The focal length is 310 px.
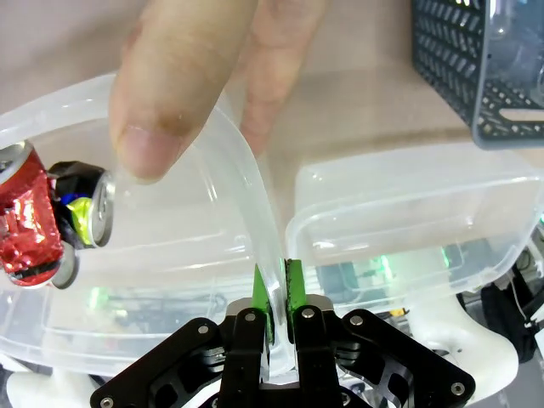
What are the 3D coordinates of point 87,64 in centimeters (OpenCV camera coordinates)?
(-18.1, -14.3, 24.0)

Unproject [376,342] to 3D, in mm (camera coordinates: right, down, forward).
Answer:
(34, 43, 92)

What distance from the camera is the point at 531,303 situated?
64.47 inches

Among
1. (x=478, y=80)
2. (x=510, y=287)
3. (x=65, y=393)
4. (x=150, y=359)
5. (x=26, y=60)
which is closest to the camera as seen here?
(x=150, y=359)

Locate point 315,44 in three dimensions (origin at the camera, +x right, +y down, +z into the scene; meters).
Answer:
(0.039, -0.150, 0.251)

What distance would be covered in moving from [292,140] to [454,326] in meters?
0.434

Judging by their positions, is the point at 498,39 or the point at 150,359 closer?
the point at 150,359

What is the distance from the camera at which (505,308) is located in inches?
67.26

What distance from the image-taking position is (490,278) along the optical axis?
1.242 feet

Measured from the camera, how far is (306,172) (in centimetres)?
35.0

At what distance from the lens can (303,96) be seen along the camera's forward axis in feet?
0.943

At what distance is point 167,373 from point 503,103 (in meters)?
0.334

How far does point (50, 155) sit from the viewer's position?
0.280 m

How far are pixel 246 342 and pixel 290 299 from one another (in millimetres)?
31

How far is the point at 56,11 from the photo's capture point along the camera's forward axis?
0.195 meters

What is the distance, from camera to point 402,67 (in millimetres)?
267

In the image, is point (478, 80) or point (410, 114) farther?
point (410, 114)

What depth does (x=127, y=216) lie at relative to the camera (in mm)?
329

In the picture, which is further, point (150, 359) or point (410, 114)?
point (410, 114)

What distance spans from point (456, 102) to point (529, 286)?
2.637m

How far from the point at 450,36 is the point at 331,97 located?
0.137 meters

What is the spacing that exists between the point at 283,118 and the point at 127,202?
19.2cm

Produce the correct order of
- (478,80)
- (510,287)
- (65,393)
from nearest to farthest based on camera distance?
(478,80), (65,393), (510,287)
